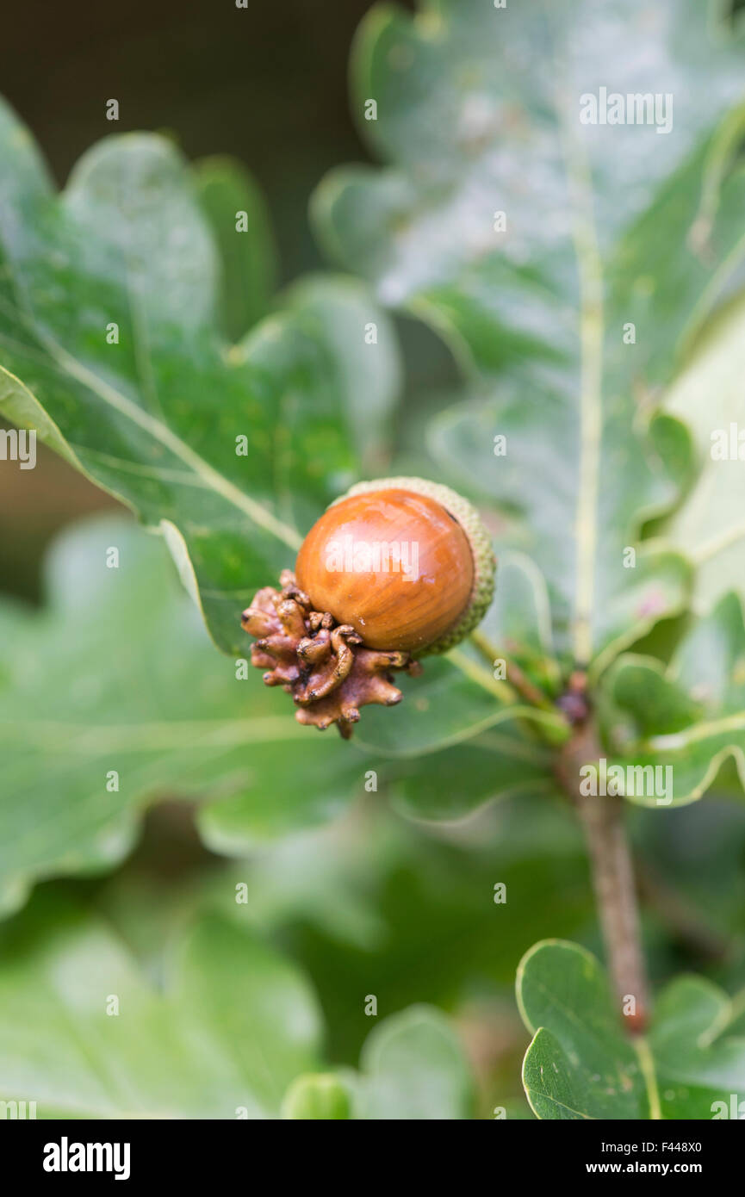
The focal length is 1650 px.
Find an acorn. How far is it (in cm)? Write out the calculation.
Location: (371, 598)
Endpoints: (285, 688), (468, 502)
Span in the image = √((468 - 285)² + (688 - 502)²) = 261 px
True span ≈ 2.4 cm
Distance = focal length · true span / span in the image = 1650 · 2.4 / 261 = 15.2 cm
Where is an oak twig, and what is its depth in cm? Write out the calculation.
Location: (609, 875)
Endpoints: (578, 727), (642, 1028)
Span in the image = √((642 - 578)² + (1028 - 727)²) = 308 px
True span ≈ 3.6 cm
Distance = focal length · true span / span in the image = 1650 · 3.6 / 308 = 19.3 cm
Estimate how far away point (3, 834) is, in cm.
21.0
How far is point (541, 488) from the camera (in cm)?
21.4
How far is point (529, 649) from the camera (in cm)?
19.4
